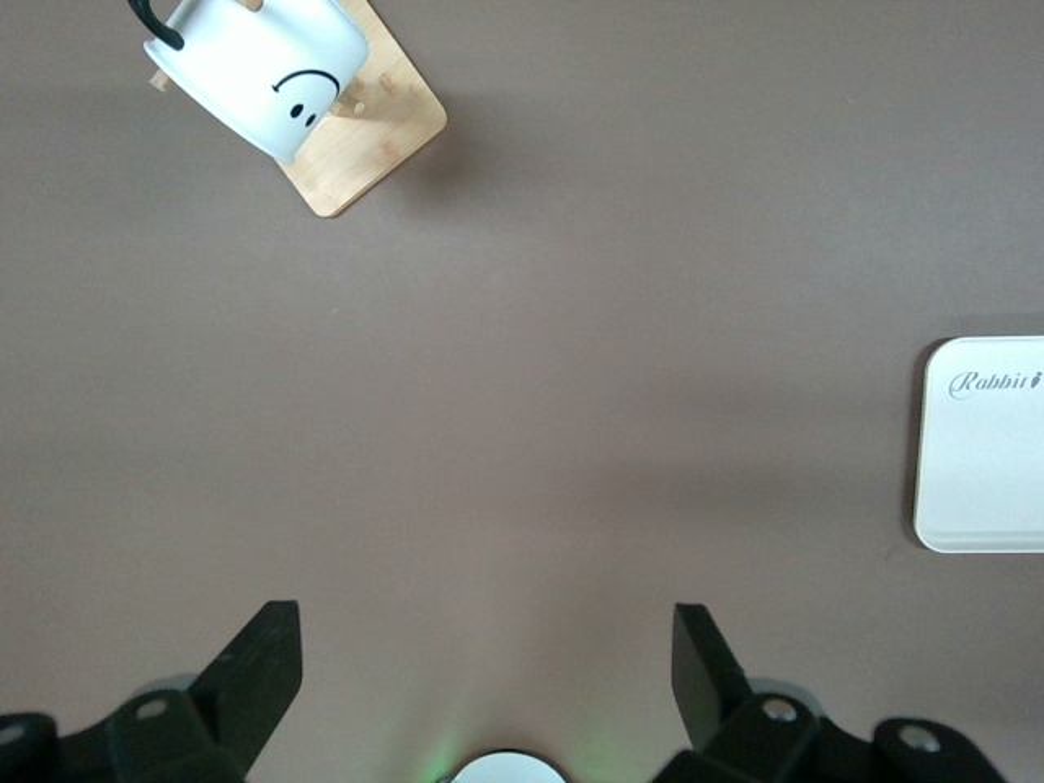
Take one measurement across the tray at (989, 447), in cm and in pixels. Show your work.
Real size ≈ 22.1 cm
Edge pixels: (974, 336), (974, 552)
Apparent size = 552 - 336 = 216 px
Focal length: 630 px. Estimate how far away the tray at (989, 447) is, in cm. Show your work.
Distance = focal length × real size / apparent size = 630 × 22.1 / 216 = 64.5 cm
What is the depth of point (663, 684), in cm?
69.1
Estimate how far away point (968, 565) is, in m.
0.653
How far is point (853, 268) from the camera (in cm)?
61.3
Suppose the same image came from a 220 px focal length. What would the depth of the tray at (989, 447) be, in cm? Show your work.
Distance = focal length × real size / apparent size = 220 × 22.1 / 216 = 22.5 cm
